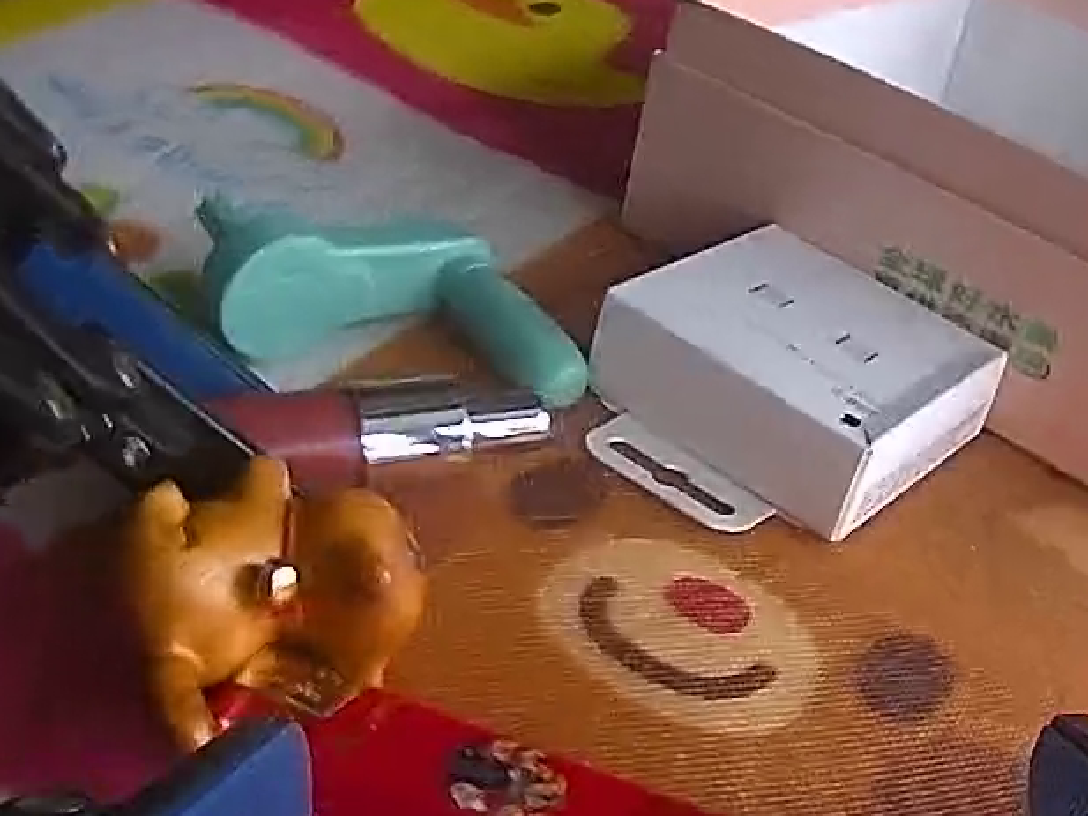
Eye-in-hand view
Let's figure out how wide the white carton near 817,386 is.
78 millimeters
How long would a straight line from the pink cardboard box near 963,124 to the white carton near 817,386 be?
73 millimeters
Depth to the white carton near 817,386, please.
259 millimeters
